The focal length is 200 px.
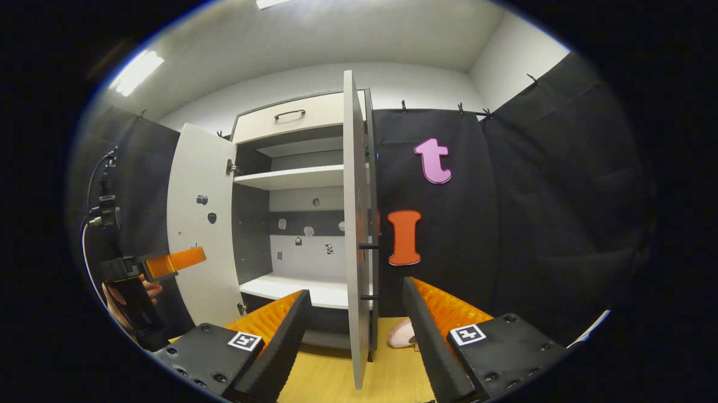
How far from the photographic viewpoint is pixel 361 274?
0.875 feet

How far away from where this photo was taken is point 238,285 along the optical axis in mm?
500

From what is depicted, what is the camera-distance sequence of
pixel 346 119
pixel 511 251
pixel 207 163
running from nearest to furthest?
pixel 346 119, pixel 207 163, pixel 511 251

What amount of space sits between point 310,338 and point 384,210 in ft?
2.151

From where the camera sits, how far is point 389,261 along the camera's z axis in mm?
768

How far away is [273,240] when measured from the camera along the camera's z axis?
0.727m

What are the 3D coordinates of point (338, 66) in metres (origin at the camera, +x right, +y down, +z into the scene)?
(-0.188, -1.490, 1.459)

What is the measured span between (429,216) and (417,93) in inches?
41.12

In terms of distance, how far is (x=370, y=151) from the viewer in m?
0.460

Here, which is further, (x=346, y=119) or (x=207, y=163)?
(x=207, y=163)

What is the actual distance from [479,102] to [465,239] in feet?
3.905

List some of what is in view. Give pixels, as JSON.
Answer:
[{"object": "wooden floor", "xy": [329, 384]}]

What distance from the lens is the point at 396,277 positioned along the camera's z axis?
0.754 m

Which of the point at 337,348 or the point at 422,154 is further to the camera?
the point at 422,154

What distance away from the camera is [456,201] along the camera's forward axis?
0.777 meters

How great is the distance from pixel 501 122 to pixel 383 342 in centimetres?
129.1

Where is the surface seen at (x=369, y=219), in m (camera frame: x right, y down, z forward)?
(0.026, 0.047, 0.454)

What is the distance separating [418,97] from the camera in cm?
115.1
